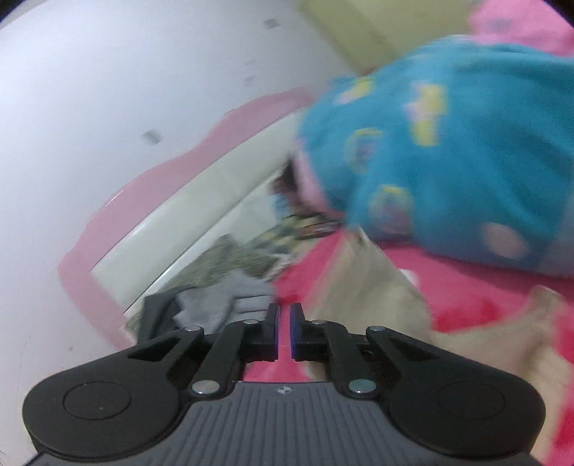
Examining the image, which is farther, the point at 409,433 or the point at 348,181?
the point at 348,181

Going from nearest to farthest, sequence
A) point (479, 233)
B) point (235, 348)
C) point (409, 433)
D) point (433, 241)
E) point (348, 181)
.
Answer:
point (409, 433) < point (235, 348) < point (479, 233) < point (433, 241) < point (348, 181)

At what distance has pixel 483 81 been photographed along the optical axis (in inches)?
7.39

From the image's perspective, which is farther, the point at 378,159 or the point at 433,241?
the point at 378,159

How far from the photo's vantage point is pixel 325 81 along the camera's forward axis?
1.610 m

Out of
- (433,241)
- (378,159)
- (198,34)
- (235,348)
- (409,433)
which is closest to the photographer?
(409,433)

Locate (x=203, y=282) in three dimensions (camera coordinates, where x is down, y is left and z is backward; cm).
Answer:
(11.1, 22.1, -71.7)

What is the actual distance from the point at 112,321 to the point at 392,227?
96.7cm

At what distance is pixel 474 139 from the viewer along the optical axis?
0.771 feet

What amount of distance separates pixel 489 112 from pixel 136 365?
0.342 m

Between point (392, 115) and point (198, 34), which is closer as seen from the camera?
point (392, 115)

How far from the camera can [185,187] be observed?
101.2 centimetres

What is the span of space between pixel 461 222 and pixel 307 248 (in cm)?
55.4

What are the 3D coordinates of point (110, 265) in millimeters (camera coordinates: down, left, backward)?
(85, 631, -831)

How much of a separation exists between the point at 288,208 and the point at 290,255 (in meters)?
0.279

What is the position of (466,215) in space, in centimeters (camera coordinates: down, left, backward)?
(-3.6, -24.2, -29.1)

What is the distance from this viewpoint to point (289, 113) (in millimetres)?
1335

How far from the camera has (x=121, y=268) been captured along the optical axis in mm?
849

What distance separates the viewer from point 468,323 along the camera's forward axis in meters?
0.287

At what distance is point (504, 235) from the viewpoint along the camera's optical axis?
24.2cm

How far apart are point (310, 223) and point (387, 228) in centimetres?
45.3

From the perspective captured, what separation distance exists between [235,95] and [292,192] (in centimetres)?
67.1

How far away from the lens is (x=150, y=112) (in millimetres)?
1006
